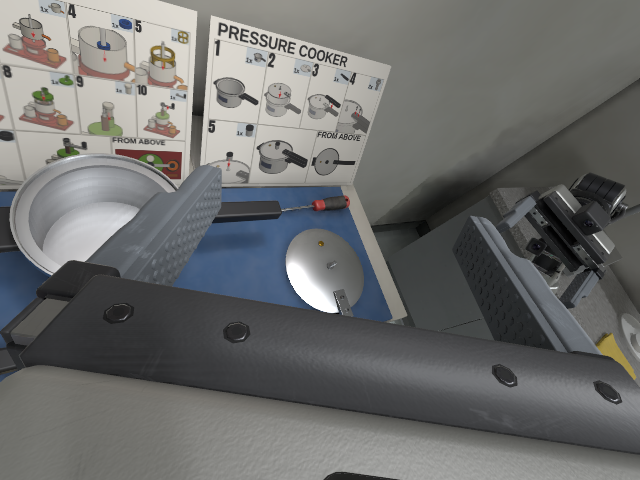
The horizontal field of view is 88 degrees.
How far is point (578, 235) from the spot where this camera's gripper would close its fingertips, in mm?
444

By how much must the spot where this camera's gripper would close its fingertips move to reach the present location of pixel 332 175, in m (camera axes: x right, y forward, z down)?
(0.021, 0.699, -0.152)

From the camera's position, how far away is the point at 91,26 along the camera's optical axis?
459 millimetres

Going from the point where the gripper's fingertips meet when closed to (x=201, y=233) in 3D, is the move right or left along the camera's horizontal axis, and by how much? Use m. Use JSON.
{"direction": "left", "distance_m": 0.057}

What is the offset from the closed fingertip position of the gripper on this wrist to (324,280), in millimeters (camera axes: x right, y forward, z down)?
(-1, 543, 98)

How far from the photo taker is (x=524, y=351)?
6.8 cm

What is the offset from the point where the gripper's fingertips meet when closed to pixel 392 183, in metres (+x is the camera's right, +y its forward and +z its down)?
(0.321, 1.361, -0.245)

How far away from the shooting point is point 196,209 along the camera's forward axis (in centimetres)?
11.9

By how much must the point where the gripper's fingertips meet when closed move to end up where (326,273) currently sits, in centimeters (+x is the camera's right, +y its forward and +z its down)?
(0.3, 55.2, 8.5)

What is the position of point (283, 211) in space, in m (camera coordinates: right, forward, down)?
(-0.082, 0.746, -0.064)

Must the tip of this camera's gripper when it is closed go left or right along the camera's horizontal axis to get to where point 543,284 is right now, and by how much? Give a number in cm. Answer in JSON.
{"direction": "right", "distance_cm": 6.6}

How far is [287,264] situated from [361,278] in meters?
0.182

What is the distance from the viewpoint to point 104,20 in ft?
1.517

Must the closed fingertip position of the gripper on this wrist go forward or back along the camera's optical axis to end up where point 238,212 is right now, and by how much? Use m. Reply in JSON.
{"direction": "forward", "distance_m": 0.395}

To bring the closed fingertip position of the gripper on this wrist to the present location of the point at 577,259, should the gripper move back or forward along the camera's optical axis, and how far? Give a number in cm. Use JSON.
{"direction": "forward", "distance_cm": 31.9}

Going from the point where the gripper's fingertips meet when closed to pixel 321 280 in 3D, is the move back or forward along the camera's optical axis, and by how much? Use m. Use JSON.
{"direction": "forward", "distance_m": 0.540}

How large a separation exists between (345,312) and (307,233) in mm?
190

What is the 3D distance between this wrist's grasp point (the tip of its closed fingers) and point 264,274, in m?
0.524

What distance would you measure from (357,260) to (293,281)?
0.178 metres

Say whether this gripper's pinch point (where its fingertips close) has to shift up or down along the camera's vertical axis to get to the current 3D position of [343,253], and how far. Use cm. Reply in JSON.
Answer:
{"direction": "down", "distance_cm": 4.4}
